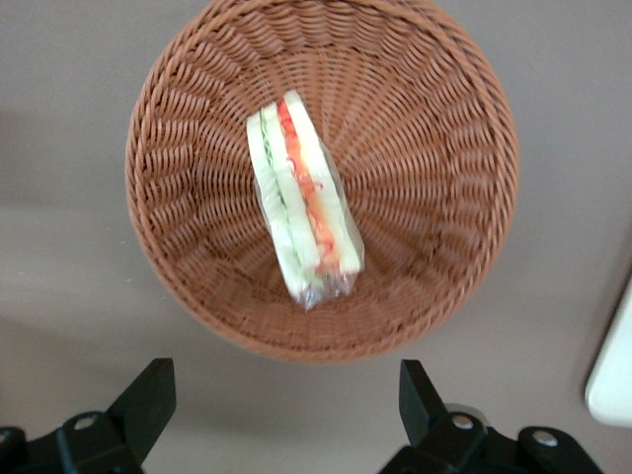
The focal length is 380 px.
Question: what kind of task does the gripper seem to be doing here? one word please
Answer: picking

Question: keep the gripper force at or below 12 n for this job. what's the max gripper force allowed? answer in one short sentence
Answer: the gripper force can be at most 12 n.

Question: How far away from the viewer does the sandwich at (301, 197) sit? No need to be exact.
Answer: around 25 cm

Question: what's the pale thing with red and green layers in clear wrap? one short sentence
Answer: it's a wrapped sandwich.

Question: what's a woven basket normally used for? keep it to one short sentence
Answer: it's used for holding or carrying things.

